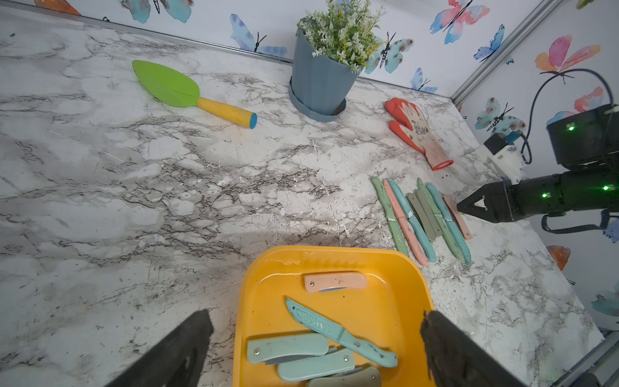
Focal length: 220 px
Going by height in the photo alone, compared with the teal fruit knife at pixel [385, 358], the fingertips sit higher.
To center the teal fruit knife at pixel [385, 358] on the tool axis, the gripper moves 94 mm right and 209 mm down.
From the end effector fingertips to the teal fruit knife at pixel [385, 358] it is 249 mm.
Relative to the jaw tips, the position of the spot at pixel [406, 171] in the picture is higher.
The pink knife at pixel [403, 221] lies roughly 351 mm from the fingertips.
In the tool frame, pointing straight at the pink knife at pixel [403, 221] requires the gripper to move down.
